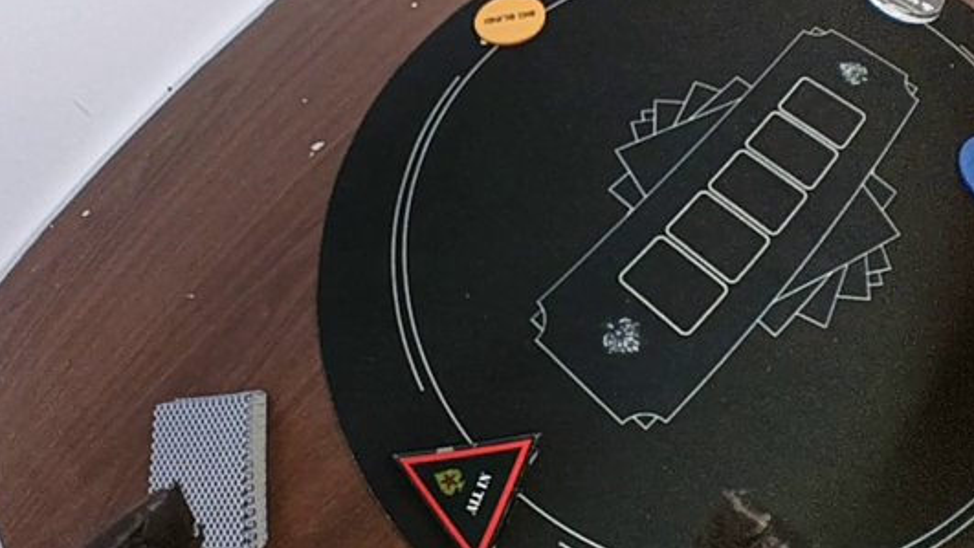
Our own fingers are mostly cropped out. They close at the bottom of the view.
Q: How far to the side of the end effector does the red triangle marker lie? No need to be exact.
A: 1 cm to the right.
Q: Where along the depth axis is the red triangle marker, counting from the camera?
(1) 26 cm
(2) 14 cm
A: 1
